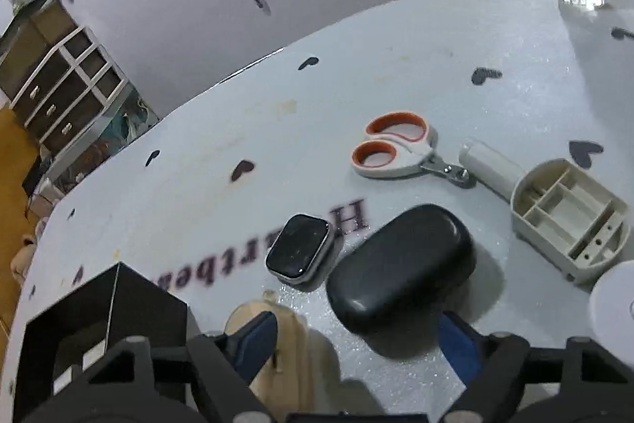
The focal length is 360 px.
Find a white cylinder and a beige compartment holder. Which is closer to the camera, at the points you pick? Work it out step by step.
White cylinder: at (491, 166), depth: about 19.4 cm
Beige compartment holder: at (571, 219), depth: about 16.1 cm
Compare the depths: 16.1 < 19.4
Closer to the camera: beige compartment holder
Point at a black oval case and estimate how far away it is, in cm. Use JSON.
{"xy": [401, 268], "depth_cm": 14.7}
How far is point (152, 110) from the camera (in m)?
1.126
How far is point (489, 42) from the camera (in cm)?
29.6
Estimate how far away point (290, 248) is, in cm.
22.8
